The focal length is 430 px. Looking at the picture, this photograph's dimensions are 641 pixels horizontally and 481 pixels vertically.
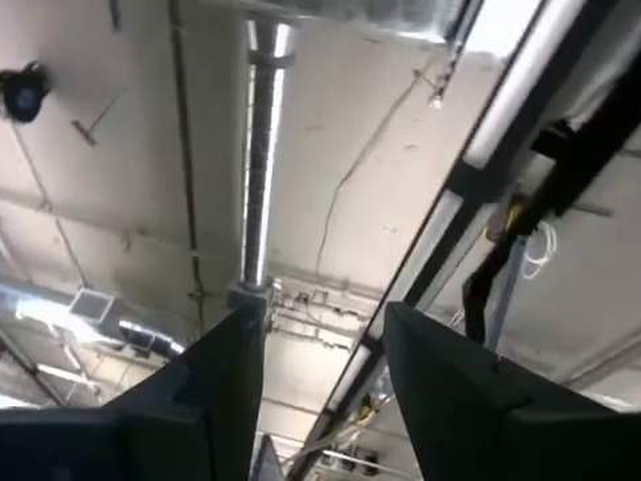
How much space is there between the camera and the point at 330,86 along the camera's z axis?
202.6 cm

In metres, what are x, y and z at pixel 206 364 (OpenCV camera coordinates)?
(-0.019, 0.021, 0.071)

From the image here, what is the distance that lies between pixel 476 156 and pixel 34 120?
95.40 inches

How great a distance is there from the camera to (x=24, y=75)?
2.198 metres

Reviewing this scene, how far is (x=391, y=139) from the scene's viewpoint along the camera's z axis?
7.221ft

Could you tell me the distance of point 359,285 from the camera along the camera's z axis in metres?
2.968

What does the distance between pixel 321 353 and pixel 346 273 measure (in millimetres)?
911

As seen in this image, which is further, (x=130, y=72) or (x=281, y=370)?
(x=281, y=370)

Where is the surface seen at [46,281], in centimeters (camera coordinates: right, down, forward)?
(-242.1, 35.9, 361.3)

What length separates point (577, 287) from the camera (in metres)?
2.476

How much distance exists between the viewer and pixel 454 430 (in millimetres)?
73

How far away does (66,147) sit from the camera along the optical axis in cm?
254.9

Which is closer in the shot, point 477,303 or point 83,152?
point 477,303

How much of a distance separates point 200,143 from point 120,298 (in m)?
1.981

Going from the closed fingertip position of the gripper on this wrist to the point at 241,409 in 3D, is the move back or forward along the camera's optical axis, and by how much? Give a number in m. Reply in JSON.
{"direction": "back", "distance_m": 0.035}

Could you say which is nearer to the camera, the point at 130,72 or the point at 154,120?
the point at 130,72

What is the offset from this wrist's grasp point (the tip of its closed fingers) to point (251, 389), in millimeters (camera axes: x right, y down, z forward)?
(-15, 9, -25)

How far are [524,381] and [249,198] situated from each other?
2260 millimetres

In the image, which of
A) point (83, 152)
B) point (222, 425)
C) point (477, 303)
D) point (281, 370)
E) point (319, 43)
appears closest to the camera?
point (222, 425)

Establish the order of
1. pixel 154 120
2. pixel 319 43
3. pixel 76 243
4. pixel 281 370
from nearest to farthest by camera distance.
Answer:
1. pixel 319 43
2. pixel 154 120
3. pixel 76 243
4. pixel 281 370

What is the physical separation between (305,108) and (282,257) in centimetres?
108.2

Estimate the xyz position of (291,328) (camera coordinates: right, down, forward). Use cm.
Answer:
(-22.6, 67.3, 332.0)

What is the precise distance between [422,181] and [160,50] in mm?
1472

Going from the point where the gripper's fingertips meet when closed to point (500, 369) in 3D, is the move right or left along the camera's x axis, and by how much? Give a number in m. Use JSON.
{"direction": "right", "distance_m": 0.028}

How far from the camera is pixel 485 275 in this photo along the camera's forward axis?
1159 mm

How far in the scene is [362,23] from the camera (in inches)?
60.13

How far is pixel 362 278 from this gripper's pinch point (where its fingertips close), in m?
2.836
